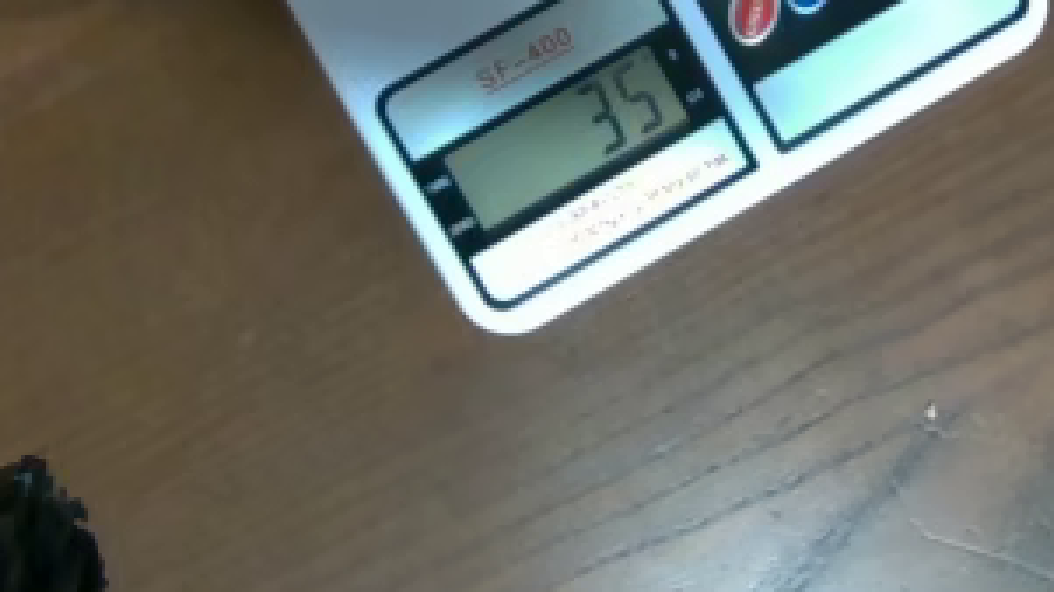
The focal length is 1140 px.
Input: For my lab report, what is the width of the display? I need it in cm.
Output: 1.8cm.
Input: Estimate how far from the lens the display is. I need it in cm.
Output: 25.2cm.
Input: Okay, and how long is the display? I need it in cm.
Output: 5.1cm.
